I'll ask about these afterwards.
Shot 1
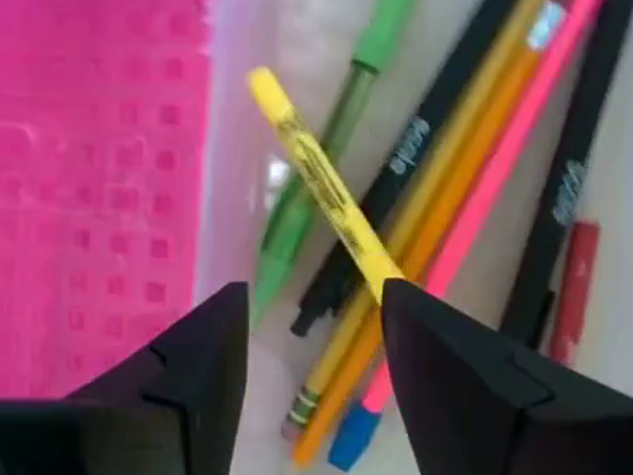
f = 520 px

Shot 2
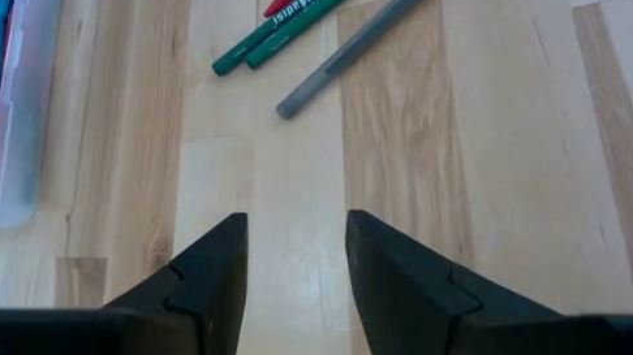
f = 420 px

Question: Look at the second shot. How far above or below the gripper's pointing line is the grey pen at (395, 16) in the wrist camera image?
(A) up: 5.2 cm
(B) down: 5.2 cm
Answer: (A)

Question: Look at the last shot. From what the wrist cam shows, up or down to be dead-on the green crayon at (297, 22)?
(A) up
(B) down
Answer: (A)

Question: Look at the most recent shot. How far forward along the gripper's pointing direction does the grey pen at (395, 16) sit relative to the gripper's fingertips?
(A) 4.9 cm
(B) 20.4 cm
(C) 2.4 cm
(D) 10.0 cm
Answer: (D)

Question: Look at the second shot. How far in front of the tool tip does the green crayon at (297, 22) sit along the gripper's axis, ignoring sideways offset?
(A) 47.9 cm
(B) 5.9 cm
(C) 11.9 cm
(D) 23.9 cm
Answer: (C)

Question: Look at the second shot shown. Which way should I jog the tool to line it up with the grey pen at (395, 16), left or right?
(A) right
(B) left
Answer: (A)

